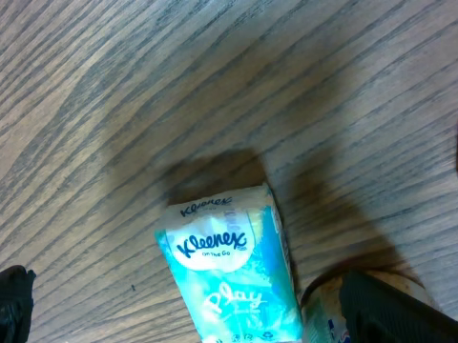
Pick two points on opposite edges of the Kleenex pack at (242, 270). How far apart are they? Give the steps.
Real size ≈ 5.0 cm
Edge pixels: (179, 286), (287, 259)
Size in the image = √((287 − 179)² + (286 − 259)²) = 111 px
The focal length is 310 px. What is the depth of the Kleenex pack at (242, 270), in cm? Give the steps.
Depth = focal length × real size ÷ size in the image = 310 × 5.0 ÷ 111 = 14.0 cm
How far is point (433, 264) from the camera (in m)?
0.148
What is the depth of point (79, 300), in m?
0.195
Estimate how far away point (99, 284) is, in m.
0.187
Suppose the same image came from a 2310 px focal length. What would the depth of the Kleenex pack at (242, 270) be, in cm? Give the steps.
Depth = focal length × real size ÷ size in the image = 2310 × 5.0 ÷ 111 = 104.1 cm
